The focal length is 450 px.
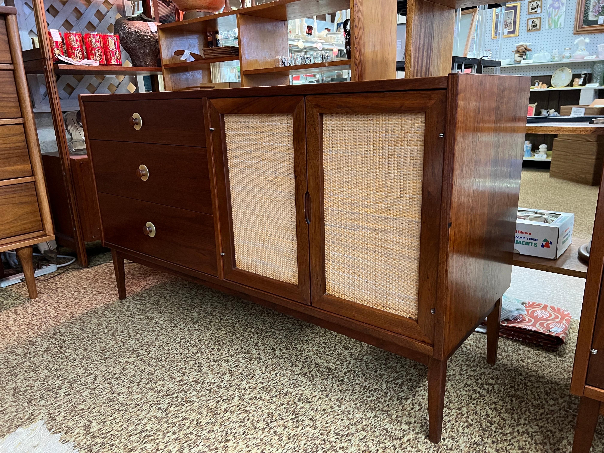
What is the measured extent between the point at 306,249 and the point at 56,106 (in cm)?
155

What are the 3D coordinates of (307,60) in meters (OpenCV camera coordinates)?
(0.02, -0.67, 1.83)

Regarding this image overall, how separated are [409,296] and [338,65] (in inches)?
39.1

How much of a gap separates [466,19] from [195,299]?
2.20 metres

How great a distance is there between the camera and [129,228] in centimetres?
167

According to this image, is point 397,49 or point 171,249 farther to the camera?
point 397,49

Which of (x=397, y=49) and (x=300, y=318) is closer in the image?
(x=300, y=318)

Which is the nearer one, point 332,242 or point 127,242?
point 332,242

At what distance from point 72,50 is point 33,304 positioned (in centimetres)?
117

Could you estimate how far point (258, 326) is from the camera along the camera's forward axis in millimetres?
1609

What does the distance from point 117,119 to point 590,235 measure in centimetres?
219

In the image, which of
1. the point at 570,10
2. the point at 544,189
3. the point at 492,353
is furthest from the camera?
the point at 570,10

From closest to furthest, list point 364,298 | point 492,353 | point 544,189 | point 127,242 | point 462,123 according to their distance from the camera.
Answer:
point 462,123 < point 364,298 < point 492,353 < point 127,242 < point 544,189

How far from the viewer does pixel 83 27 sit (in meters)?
2.50

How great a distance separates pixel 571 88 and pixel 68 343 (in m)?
4.68

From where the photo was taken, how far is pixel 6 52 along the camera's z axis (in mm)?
1695

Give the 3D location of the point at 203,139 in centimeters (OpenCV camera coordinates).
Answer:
(-28, -25, 129)

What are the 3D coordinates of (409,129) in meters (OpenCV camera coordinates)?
(0.21, -0.19, 0.90)

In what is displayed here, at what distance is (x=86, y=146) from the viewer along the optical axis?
1723mm

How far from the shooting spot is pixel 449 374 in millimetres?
1291

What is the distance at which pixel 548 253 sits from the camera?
47.0 inches

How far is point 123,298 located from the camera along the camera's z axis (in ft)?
6.17

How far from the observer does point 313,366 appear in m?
1.36
